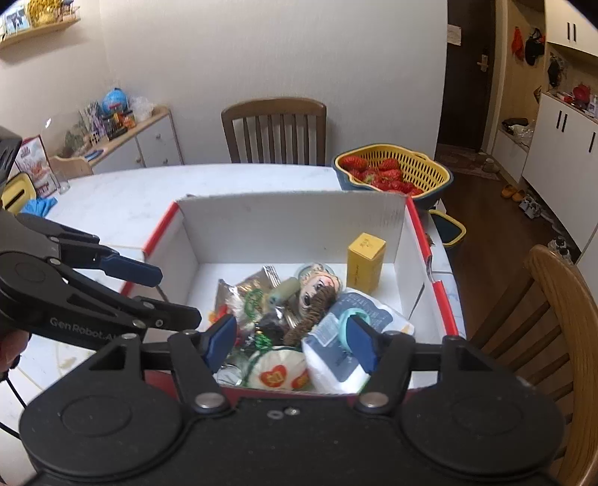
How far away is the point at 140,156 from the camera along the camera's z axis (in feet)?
3.37

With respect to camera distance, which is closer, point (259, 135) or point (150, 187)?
point (150, 187)

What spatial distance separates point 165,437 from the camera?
41 millimetres

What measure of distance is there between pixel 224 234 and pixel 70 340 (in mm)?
265

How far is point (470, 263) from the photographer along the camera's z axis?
1334 mm

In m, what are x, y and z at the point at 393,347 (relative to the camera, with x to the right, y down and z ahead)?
(0.033, 0.030, 0.083)

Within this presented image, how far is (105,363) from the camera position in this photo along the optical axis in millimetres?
67

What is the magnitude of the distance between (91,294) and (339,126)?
123.9 cm

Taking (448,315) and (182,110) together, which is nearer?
(448,315)

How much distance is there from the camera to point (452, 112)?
217.7 centimetres

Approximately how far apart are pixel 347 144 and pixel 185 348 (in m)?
1.28

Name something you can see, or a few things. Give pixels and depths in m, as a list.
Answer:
- tissue pack (336, 351): 0.217 m

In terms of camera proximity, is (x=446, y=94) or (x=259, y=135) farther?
(x=446, y=94)

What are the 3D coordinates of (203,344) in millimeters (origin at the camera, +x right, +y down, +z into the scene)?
(-31, 31, 89)

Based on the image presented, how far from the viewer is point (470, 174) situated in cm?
207.7

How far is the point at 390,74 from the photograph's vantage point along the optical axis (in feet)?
3.10

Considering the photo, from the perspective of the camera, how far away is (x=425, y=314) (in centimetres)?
22.6

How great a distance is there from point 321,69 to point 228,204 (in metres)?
1.00
